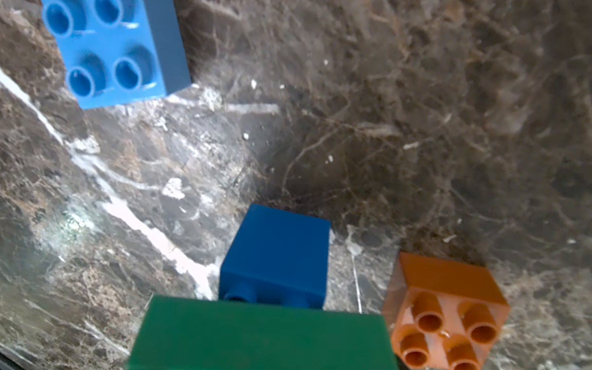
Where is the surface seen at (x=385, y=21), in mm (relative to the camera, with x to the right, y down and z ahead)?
(25, -44, 98)

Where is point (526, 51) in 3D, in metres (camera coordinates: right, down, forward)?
(0.064, -0.035, 0.098)

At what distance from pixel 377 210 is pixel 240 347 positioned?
6.8 cm

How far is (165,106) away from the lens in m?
0.115

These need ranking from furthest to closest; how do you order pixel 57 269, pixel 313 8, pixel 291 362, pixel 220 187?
pixel 57 269
pixel 220 187
pixel 313 8
pixel 291 362

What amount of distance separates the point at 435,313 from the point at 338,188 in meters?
0.049

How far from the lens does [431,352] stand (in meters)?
0.120

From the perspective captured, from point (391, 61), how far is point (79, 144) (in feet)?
0.401

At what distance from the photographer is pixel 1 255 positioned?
0.159 meters

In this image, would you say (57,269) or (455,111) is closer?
(455,111)

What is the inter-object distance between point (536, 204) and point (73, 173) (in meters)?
0.177

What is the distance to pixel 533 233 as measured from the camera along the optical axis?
0.119 m

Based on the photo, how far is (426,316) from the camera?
4.50 inches

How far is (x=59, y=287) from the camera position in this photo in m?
0.162

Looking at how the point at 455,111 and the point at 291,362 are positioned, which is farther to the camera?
the point at 455,111

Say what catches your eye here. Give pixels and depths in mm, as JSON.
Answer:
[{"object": "green oblong lego brick", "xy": [263, 353], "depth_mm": 77}, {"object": "dark blue square brick", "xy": [276, 255], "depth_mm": 103}, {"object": "orange square brick", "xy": [445, 302], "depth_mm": 111}]

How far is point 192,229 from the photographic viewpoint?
5.35 inches

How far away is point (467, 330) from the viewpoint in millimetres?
109
